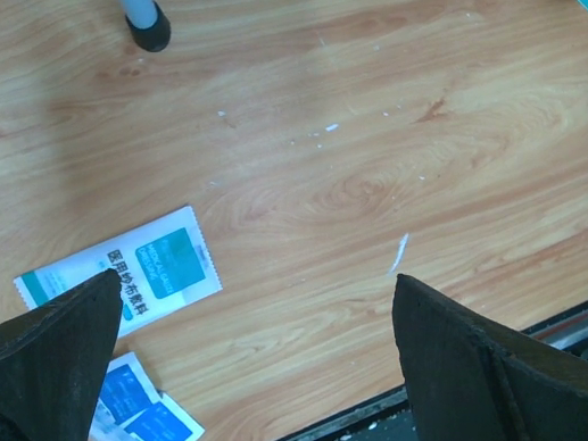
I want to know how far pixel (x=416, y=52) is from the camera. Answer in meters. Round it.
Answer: 0.31 meters.
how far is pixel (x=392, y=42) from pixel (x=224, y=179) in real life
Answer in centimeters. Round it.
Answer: 13 centimeters.
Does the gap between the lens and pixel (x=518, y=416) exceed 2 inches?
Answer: Yes.
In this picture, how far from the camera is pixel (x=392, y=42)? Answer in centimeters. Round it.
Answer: 31 centimeters.
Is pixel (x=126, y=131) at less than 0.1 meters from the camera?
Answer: No.
